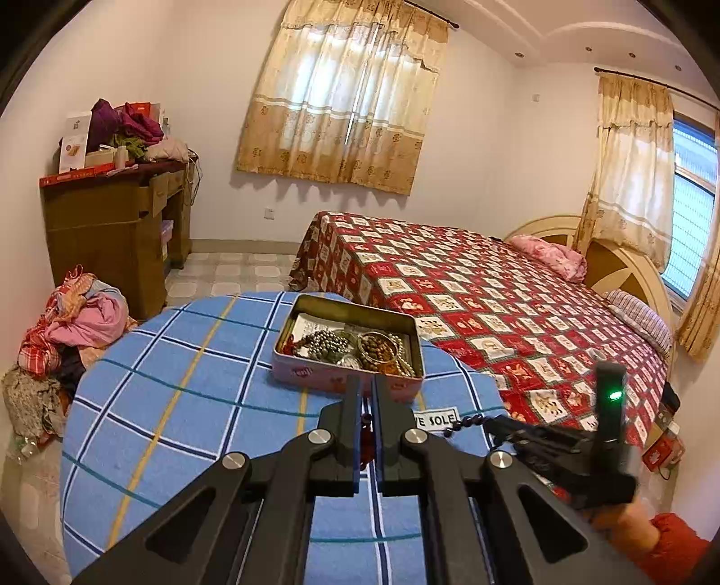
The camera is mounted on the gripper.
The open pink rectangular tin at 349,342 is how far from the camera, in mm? 437
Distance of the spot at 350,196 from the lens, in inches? 88.0
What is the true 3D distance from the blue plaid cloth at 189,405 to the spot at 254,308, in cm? 22.6
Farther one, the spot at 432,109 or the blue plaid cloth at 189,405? spot at 432,109
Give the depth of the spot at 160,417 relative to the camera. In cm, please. 23.3
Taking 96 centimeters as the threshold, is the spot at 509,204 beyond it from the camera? Yes
